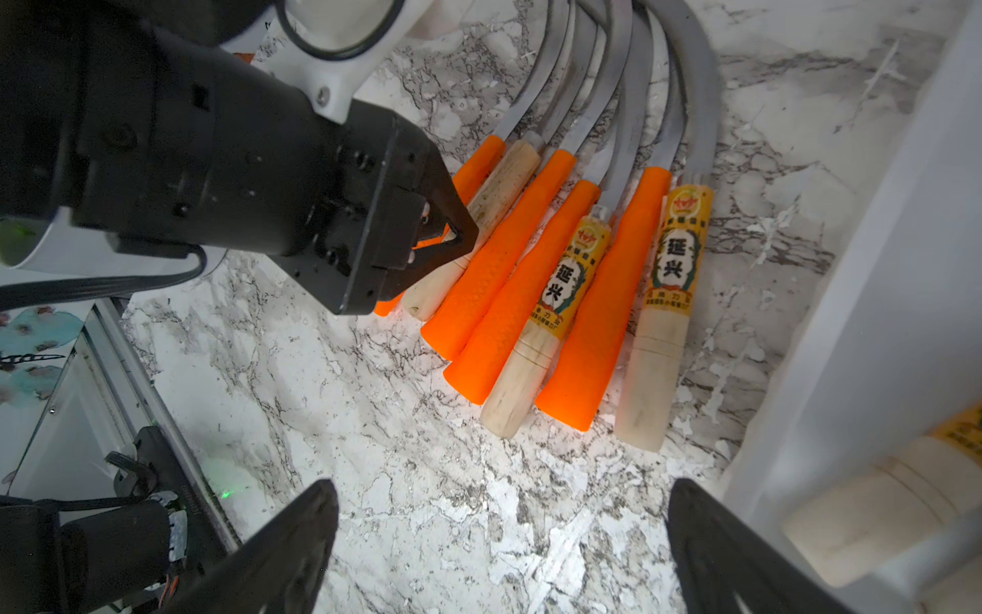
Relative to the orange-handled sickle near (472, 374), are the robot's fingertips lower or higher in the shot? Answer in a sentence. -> The robot's fingertips are lower in the shot.
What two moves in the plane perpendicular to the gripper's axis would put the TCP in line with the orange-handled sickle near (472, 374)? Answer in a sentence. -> The alignment correction needed for the orange-handled sickle near (472, 374) in the tool frame is 14 millimeters to the left and 41 millimeters down.
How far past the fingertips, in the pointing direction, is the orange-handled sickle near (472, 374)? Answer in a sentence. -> In the pointing direction, the distance still to close between the jaws and the orange-handled sickle near (472, 374) is 107 millimeters.
